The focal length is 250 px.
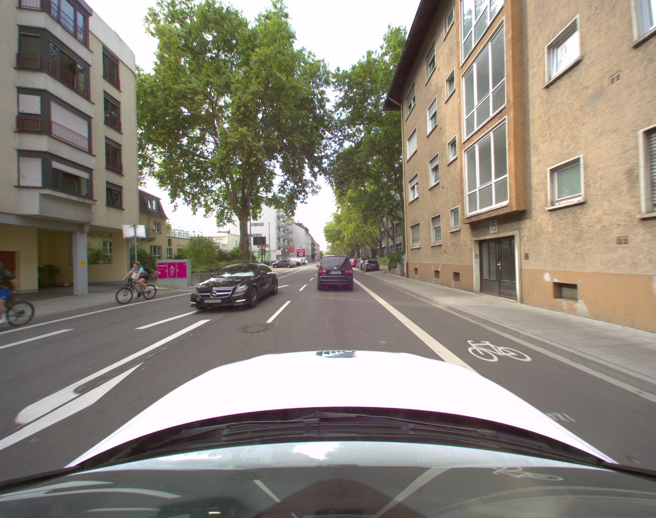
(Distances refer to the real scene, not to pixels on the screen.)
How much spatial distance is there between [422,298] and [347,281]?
3265 millimetres

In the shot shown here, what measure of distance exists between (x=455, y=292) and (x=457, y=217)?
10.8 feet

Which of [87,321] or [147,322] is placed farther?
[87,321]

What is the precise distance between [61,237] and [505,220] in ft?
84.8

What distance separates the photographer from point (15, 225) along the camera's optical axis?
10150mm

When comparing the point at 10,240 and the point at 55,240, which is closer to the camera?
the point at 10,240

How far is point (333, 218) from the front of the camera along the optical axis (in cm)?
5543

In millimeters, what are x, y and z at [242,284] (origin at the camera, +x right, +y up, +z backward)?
(-2876, -844, -7792)

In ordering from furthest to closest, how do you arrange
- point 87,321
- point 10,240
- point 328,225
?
1. point 328,225
2. point 10,240
3. point 87,321

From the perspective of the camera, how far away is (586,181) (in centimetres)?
511

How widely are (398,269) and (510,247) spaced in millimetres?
11992

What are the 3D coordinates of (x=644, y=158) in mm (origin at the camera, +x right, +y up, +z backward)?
(5406, 1695, -4249)

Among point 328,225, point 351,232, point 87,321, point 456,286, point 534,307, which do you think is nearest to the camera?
point 534,307

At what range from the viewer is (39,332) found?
5921mm

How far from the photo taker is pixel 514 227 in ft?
23.4

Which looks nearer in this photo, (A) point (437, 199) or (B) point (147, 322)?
(B) point (147, 322)

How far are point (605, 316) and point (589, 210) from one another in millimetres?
2118

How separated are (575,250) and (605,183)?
1422 mm

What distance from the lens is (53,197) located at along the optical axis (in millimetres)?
10892

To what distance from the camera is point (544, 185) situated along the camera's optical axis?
611 cm

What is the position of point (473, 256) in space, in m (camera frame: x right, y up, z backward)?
(5.25, 0.02, -9.12)

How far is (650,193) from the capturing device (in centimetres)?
419

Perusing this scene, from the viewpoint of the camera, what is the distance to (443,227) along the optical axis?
11585 mm
